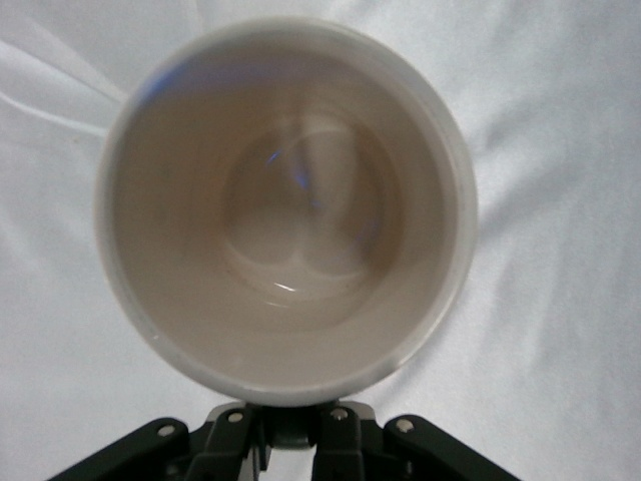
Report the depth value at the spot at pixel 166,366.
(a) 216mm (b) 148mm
(a)
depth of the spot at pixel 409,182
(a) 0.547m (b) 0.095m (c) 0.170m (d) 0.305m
(c)
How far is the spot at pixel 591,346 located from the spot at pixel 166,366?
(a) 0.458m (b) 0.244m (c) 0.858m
(b)
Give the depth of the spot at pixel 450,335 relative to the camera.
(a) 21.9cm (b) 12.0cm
(a)
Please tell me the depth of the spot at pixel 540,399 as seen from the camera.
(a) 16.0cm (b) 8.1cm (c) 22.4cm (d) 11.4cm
(c)
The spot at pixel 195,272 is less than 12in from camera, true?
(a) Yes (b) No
(a)
